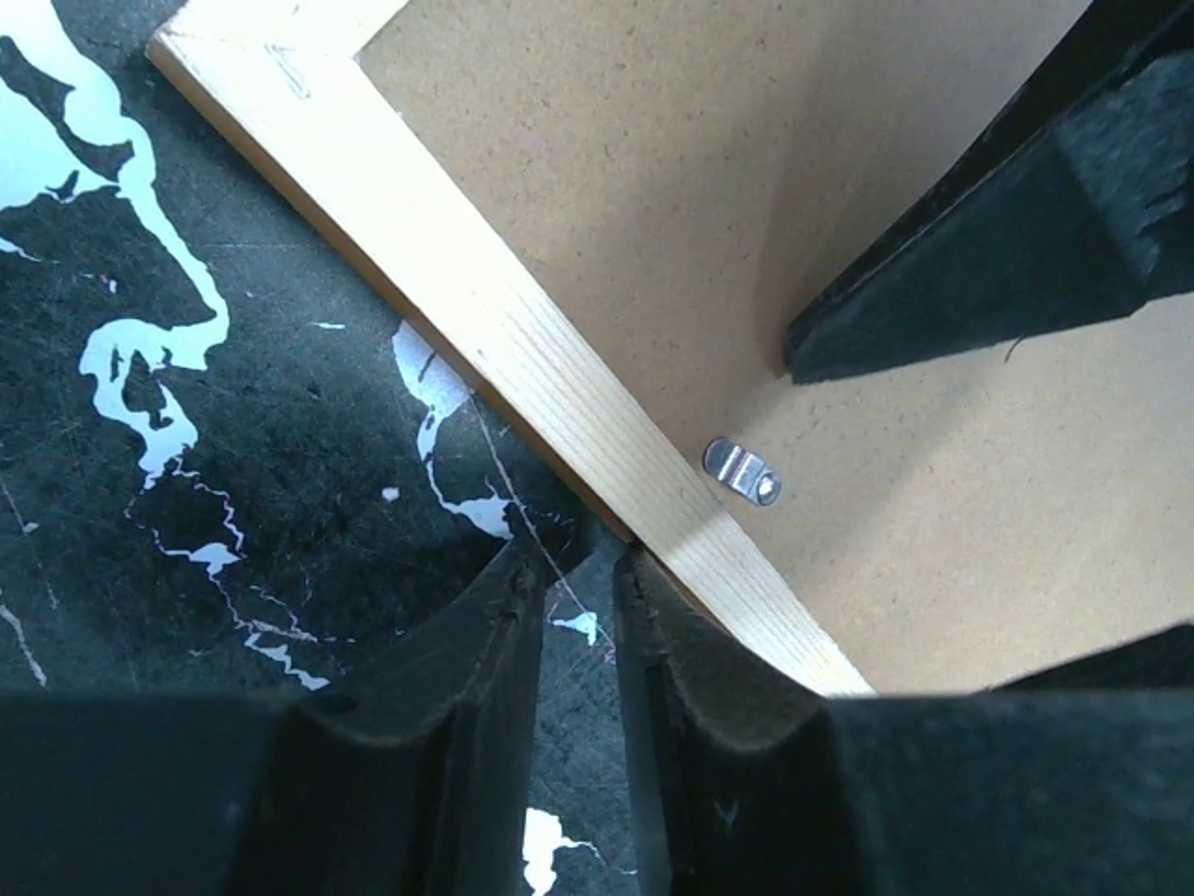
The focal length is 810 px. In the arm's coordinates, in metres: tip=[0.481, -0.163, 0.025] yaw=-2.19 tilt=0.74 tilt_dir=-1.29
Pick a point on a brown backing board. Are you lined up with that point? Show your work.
Brown backing board: at (1075, 493)
Spot straight below the gripper: (561, 542)
Error right in the picture: about 0.156 m
Error up in the picture: about -0.016 m (measured in the arm's xy plane; from this camera angle, the point appears above the landing spot)
Picture right, in the arm's axes = (cos(yaw), sin(yaw)) = (cos(-2.19), sin(-2.19)) = (-0.580, -0.814)
Picture up, in the arm's axes = (-sin(yaw), cos(yaw)) = (0.814, -0.580)
Move = error right * picture right + error up * picture up = 0.156 * (-0.580, -0.814) + (-0.016) * (0.814, -0.580) = (-0.104, -0.118) m
Target = tip + move = (0.481, -0.163) + (-0.104, -0.118) = (0.377, -0.281) m
Distance to move = sqrt((-0.104)^2 + (-0.118)^2) = 0.157 m
Lined up (within 0.02 m)? 0.157 >= 0.02, so no
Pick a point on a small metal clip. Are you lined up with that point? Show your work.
Small metal clip: at (735, 465)
Spot straight below the gripper: (561, 542)
Error right in the picture: about 0.032 m
Error up in the picture: about 0.014 m
Picture right, in the arm's axes = (cos(yaw), sin(yaw)) = (cos(-2.19), sin(-2.19)) = (-0.580, -0.814)
Picture up, in the arm's axes = (-sin(yaw), cos(yaw)) = (0.814, -0.580)
Move = error right * picture right + error up * picture up = 0.032 * (-0.580, -0.814) + 0.014 * (0.814, -0.580) = (-0.007, -0.034) m
Target = tip + move = (0.481, -0.163) + (-0.007, -0.034) = (0.474, -0.197) m
Distance to move = sqrt((-0.007)^2 + (-0.034)^2) = 0.035 m
Lined up (within 0.02 m)? 0.035 >= 0.02, so no
